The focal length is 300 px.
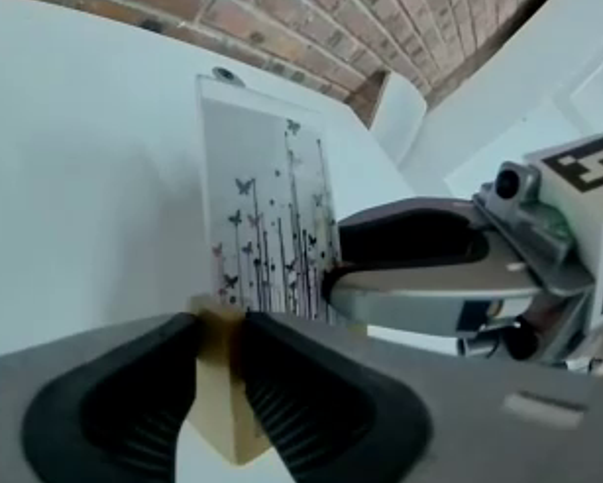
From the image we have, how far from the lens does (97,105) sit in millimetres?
179

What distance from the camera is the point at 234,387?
0.112m

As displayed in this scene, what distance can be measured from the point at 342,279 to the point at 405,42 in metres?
0.794

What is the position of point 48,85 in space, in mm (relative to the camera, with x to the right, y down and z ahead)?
(-187, -112, 148)

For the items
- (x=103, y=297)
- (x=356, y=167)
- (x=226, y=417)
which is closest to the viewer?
(x=226, y=417)

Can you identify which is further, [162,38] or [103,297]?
[162,38]

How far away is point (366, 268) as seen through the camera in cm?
15.1

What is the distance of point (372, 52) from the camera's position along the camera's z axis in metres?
0.639

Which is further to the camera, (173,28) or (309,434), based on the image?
(173,28)

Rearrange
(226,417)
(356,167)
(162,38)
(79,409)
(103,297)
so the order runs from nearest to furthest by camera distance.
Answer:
(79,409) < (226,417) < (103,297) < (162,38) < (356,167)

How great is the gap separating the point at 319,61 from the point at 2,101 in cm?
59.0

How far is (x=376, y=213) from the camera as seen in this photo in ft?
0.656

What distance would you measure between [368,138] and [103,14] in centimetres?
61.3

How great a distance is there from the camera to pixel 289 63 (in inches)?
20.50

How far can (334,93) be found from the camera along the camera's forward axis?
728 millimetres

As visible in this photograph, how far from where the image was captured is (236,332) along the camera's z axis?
0.108 meters

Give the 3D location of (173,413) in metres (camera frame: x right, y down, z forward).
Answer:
(-0.039, 0.060, 0.090)

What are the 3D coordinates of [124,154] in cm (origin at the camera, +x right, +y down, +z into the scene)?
(-12.7, -6.1, 18.3)

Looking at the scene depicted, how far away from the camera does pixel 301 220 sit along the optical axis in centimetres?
14.4

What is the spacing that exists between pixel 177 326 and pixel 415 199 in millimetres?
178

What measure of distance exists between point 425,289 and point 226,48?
0.450 m

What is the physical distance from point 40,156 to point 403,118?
100.5 centimetres

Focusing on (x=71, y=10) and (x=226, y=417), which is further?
(x=71, y=10)
